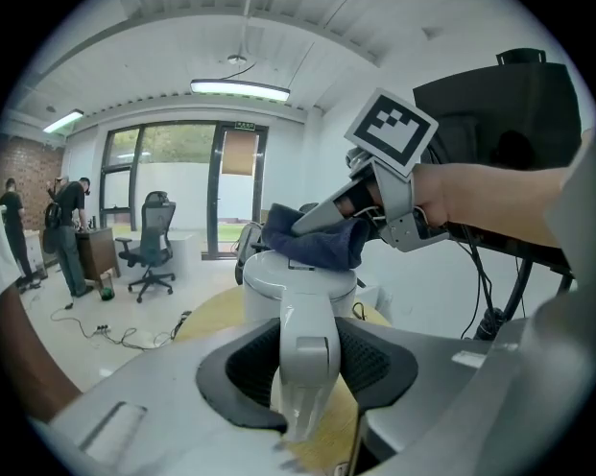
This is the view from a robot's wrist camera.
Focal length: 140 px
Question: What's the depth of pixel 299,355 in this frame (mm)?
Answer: 75mm

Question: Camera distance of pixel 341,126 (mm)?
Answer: 1598mm

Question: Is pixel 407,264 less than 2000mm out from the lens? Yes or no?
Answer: Yes

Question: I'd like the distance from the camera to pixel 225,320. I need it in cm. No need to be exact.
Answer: 35cm

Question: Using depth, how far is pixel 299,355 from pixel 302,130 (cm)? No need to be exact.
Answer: 311cm

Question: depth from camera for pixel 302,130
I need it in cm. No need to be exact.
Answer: 238cm

